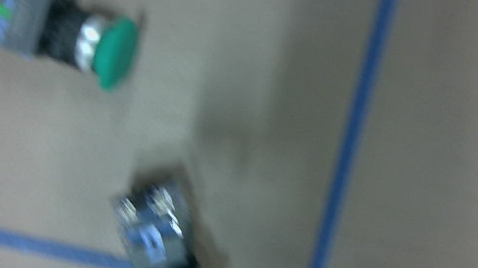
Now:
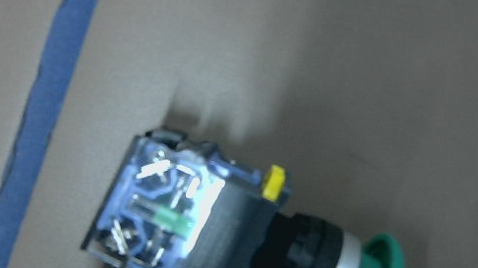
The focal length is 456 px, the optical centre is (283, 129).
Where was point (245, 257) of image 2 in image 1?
[38, 26]
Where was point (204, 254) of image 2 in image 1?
[16, 26]
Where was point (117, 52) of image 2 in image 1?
out of view
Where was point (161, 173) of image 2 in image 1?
out of view
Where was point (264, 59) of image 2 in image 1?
out of view
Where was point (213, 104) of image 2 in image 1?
out of view
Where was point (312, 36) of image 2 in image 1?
out of view
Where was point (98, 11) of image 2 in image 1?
out of view
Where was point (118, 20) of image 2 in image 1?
out of view
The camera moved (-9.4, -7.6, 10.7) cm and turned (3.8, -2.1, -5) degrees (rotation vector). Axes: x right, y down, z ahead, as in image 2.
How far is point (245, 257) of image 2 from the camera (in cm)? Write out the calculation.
In image 1: (38, 26)
Lens distortion: small
With the camera's turn undone = (38, 26) rotated by (-3.8, 2.1, 5) degrees = (71, 39)
Parallax in y = 39 - 257 = -218 px
Pixels from centre = 39 - 129 = -90 px
Depth = (focal length × move down - pixels from centre × move ahead) / parallax = (456 × (-7.6) - (-90) × 10.7) / (-218) = (-3465.6 - (-963)) / (-218) = -2502.6 / (-218) = 11.5 cm
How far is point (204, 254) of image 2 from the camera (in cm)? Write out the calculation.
In image 1: (16, 26)
Lens distortion: small
With the camera's turn undone = (16, 26) rotated by (-3.8, 2.1, 5) degrees = (50, 38)
Parallax in y = 38 - 254 = -216 px
Pixels from centre = 38 - 129 = -91 px
Depth = (focal length × move down - pixels from centre × move ahead) / parallax = (456 × (-7.6) - (-91) × 10.7) / (-216) = (-3465.6 - (-973.7)) / (-216) = -2491.9 / (-216) = 11.5 cm
